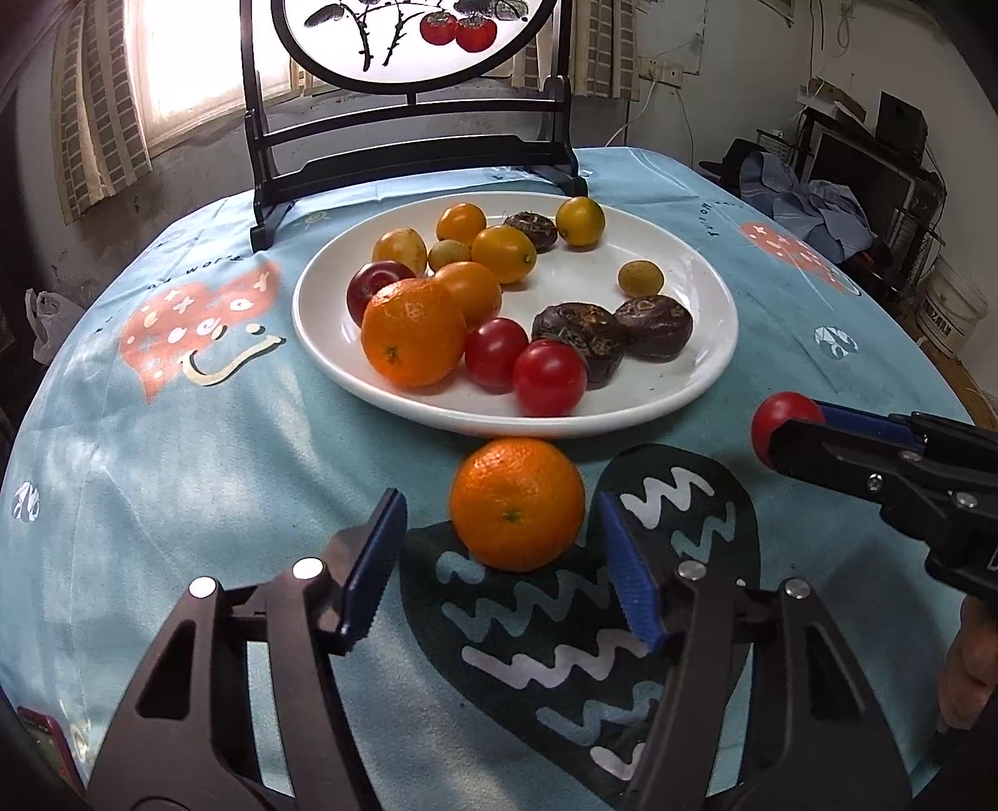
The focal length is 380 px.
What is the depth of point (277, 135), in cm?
28.4
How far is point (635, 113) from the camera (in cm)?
87.7
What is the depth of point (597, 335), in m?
0.163
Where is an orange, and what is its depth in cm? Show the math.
Position in the image: (518, 494)
Edges: (476, 451), (559, 555)
Size in the image = √((559 − 476)² + (555 − 451)²) = 133 px
Actual size ≈ 4.2 cm
Depth = focal length × actual size / size in the image = 380 × 4.2 / 133 = 12.0 cm
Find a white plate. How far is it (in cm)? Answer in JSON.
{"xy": [629, 390], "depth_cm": 17.4}
